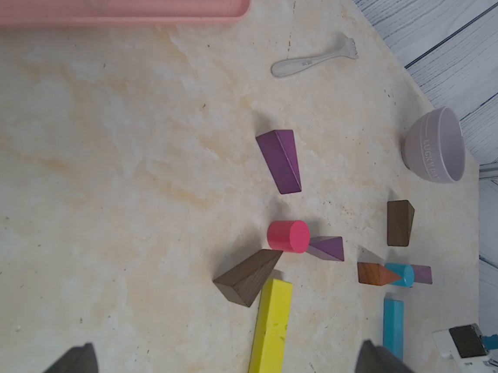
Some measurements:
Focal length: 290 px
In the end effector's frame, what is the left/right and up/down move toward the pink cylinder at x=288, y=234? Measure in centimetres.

It's 6.6 centimetres right and 7.1 centimetres down.

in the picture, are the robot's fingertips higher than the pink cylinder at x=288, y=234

No.

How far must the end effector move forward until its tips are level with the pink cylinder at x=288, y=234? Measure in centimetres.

About 16.5 centimetres, forward only.

